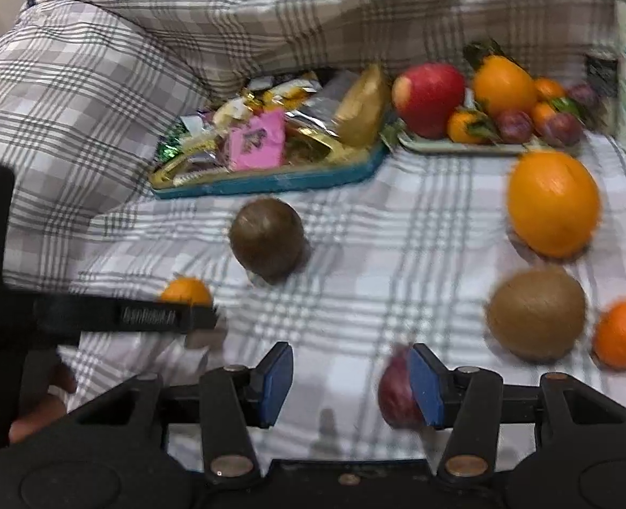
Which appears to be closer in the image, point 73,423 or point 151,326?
point 73,423

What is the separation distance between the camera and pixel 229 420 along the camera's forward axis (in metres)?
0.07

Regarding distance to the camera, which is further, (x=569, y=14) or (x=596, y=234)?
(x=569, y=14)

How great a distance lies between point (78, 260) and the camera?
1.528ft

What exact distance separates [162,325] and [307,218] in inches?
7.93

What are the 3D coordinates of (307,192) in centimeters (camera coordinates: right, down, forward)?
(-0.5, -6.2, 39.5)

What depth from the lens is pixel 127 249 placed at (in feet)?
1.44

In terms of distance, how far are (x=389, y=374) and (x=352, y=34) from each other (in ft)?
1.45

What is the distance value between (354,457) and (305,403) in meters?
0.05

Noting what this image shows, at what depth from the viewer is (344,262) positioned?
0.31m

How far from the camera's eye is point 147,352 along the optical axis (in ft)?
0.99

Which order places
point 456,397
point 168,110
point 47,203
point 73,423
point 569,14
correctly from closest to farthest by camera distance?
point 73,423 < point 456,397 < point 569,14 < point 47,203 < point 168,110

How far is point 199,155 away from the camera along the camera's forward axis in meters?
0.44

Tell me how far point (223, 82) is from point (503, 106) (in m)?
0.42

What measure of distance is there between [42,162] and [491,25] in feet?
1.80

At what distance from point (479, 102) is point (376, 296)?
212mm

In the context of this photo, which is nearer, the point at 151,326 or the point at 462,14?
the point at 151,326

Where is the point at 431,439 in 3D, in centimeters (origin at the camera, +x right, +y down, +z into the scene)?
(6.3, 10.1, 19.5)

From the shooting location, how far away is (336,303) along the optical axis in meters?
0.29

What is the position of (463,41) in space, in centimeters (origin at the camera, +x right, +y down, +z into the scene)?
(16.8, -24.8, 39.1)

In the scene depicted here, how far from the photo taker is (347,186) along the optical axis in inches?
14.73

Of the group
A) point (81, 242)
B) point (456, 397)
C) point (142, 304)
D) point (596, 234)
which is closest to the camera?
point (456, 397)

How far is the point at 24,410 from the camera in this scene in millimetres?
151
